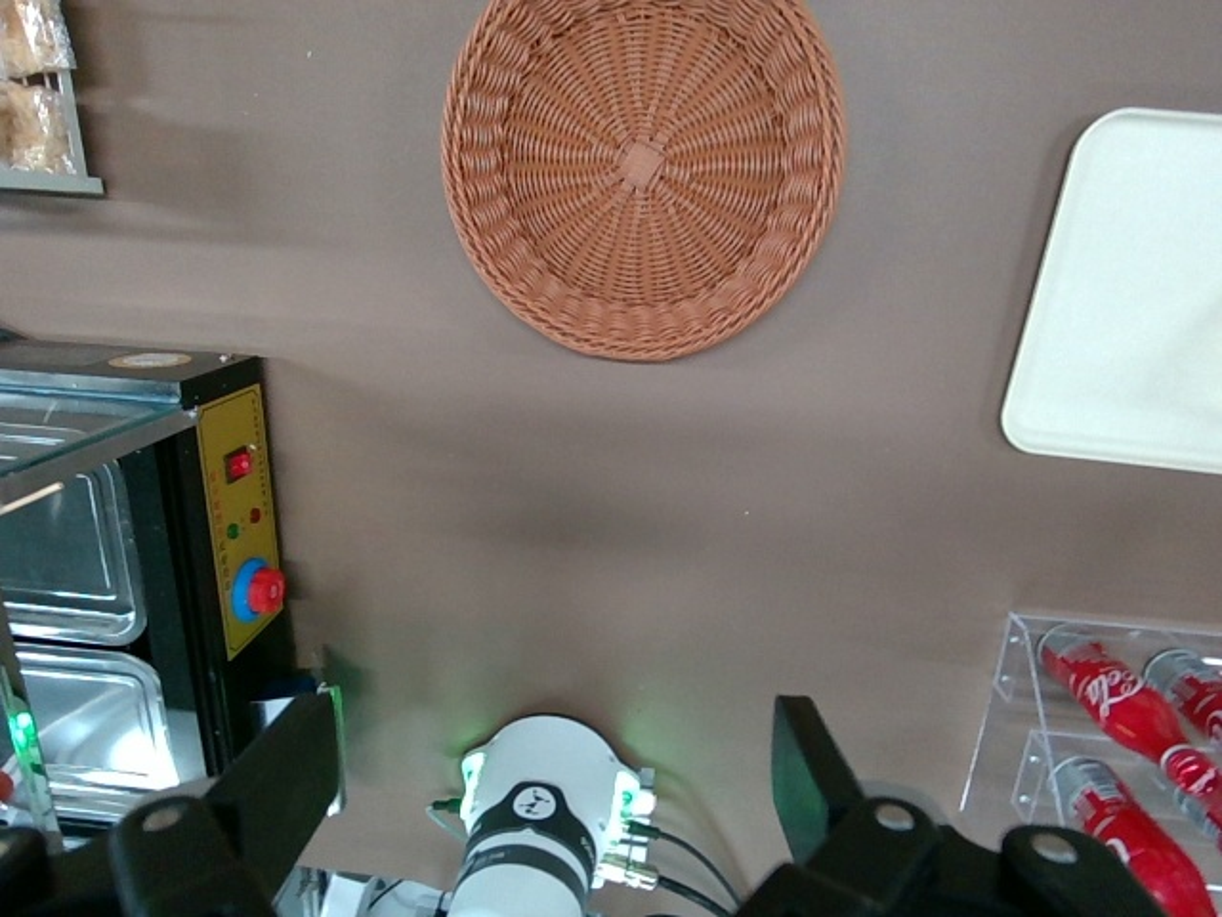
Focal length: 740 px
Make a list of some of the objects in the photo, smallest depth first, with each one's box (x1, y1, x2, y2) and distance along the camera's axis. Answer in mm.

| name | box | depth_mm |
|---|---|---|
| red soda bottle | [1039, 627, 1222, 806] | 570 |
| round wicker basket | [443, 0, 844, 361] | 584 |
| white rectangular tray | [1002, 109, 1222, 474] | 602 |
| red soda bottle | [1054, 757, 1216, 917] | 606 |
| clear plastic container | [957, 613, 1222, 909] | 719 |

